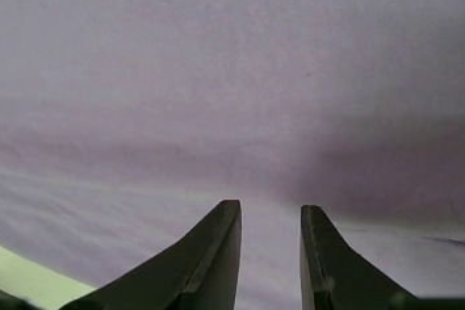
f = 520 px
Give me the side offset to the lavender t-shirt near [330, 34], measured from the fingertips. Use cm. Answer in a sentence. Answer: Compared with the fingertips, the lavender t-shirt near [330, 34] sits off to the side by 1.8 centimetres right.
How far forward until the jaws are level with the lavender t-shirt near [330, 34]? Use cm. Answer in a sentence. Answer: The gripper's remaining advance to be level with the lavender t-shirt near [330, 34] is 4.8 centimetres.
